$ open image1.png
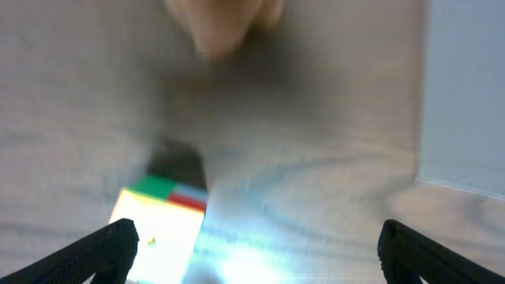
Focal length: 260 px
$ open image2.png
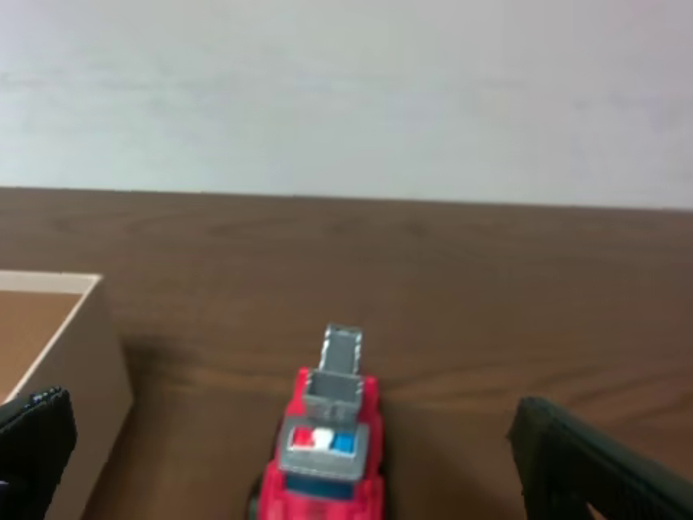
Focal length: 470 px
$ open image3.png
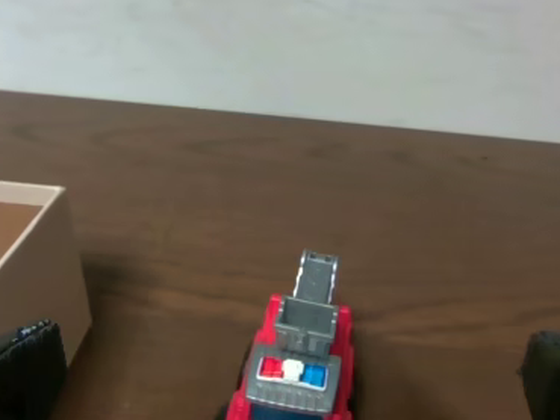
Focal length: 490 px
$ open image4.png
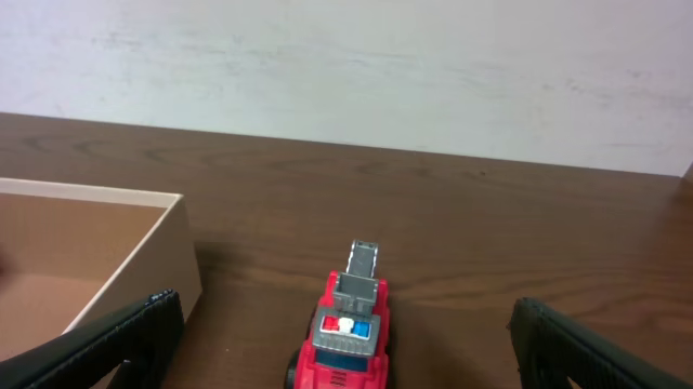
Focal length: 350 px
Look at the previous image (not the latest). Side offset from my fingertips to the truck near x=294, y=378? 0.002m to the right
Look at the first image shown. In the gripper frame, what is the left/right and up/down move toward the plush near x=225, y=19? 0.017m to the left, then 0.071m up
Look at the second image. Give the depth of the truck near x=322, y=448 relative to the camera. 0.209m
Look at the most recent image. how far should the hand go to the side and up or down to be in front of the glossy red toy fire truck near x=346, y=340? 0.001m to the right, then 0.094m down
